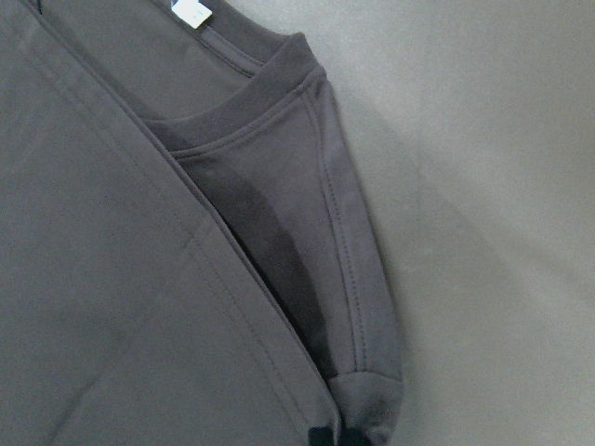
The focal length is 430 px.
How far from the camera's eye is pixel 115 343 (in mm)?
237

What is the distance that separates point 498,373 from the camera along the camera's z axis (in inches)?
7.50

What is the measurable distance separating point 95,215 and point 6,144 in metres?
0.08

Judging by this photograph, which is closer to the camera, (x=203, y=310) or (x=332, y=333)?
(x=332, y=333)

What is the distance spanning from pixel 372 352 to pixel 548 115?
0.415 feet

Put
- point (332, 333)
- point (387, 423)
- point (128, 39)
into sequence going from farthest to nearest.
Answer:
1. point (128, 39)
2. point (332, 333)
3. point (387, 423)

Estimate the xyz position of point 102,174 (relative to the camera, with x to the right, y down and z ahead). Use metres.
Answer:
(-0.111, -0.027, 0.244)

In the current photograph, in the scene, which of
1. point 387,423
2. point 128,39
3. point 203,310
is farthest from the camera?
point 128,39

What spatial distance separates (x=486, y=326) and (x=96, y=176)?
21.9 centimetres

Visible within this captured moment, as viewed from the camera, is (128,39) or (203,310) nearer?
(203,310)

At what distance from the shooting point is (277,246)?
0.21 metres

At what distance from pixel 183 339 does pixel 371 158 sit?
131mm

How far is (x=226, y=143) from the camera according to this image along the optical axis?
0.22 m

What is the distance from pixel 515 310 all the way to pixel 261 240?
12.0 cm

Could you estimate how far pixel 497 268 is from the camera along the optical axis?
0.19 m

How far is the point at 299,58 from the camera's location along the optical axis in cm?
20.7

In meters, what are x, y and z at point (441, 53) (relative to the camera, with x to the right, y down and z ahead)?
(0.064, -0.076, 0.194)

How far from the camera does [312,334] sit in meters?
0.20

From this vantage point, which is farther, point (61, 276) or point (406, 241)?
point (61, 276)

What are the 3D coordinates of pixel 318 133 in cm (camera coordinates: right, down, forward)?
(0.9, -4.2, 20.7)

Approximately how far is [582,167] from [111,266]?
0.24m

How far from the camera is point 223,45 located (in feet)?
0.73

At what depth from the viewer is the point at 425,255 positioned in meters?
0.20
